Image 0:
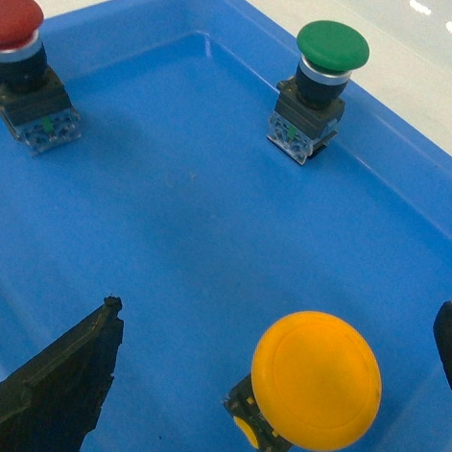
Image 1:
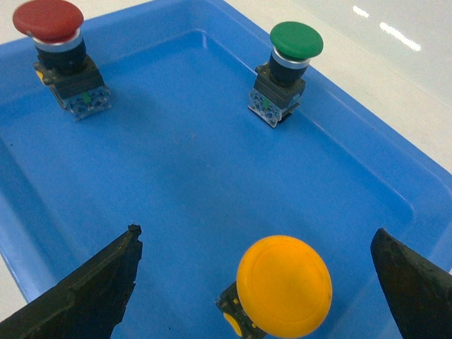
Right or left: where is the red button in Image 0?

left

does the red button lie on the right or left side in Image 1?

left

